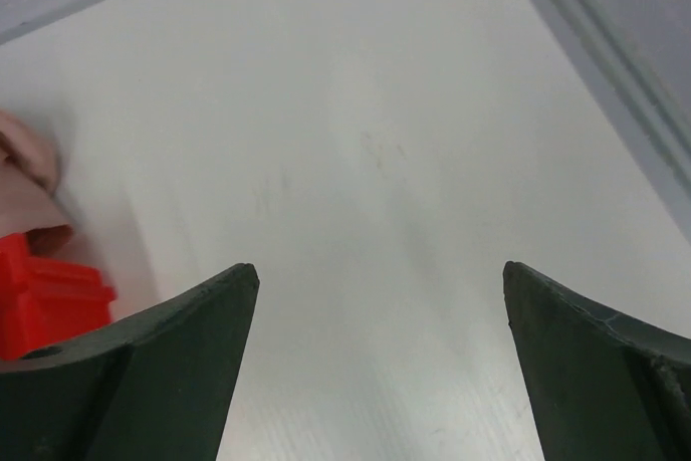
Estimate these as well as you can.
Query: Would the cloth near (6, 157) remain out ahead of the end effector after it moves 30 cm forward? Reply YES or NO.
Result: NO
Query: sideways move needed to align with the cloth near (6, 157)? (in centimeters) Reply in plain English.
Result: Relative to the jaws, the side-to-side position of the cloth near (6, 157) is 28.1 cm to the left.
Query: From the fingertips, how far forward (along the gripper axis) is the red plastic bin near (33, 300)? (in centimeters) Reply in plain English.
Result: Measured along the approach axis, the fingertips are short of the red plastic bin near (33, 300) by 3.8 cm.
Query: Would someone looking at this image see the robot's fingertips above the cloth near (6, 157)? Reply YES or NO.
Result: NO.
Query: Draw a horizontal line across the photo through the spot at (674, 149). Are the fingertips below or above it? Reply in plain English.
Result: In the photo, the fingertips are below the spot at (674, 149).
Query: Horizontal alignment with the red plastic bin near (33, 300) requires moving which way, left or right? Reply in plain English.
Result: To line up with the red plastic bin near (33, 300), the gripper must shift left.
